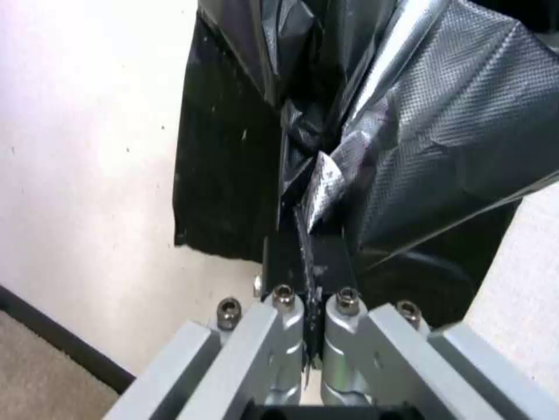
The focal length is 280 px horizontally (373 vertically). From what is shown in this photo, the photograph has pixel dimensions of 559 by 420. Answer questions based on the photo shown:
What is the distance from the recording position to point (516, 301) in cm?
28.3

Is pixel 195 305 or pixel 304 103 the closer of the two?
pixel 304 103

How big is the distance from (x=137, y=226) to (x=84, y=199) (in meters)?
0.107

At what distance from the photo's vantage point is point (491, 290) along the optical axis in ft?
0.947

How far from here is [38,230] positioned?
0.531m

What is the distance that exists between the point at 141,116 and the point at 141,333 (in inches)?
12.62

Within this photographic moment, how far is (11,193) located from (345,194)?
0.660 metres

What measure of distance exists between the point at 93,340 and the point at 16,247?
0.697 ft

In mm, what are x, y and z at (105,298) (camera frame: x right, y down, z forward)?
(-329, 125, 528)

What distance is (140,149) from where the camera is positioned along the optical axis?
0.383 meters

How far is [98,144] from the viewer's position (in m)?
0.405

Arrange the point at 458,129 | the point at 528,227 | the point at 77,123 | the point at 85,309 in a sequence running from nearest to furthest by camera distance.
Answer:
the point at 458,129, the point at 528,227, the point at 77,123, the point at 85,309

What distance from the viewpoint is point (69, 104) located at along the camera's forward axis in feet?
1.312

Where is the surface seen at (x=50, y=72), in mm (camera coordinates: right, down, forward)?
(-322, -144, 392)

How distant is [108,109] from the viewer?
0.379m

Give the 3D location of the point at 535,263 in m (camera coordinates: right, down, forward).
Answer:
(0.243, 0.038, 0.267)

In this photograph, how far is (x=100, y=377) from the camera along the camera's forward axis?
1.905 ft

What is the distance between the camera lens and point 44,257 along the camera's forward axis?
554 mm

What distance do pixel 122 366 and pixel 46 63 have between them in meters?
0.440

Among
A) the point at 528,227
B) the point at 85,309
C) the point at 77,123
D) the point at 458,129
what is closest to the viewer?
the point at 458,129

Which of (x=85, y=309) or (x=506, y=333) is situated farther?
(x=85, y=309)

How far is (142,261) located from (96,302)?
17.4 centimetres

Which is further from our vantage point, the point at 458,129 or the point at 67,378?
the point at 67,378
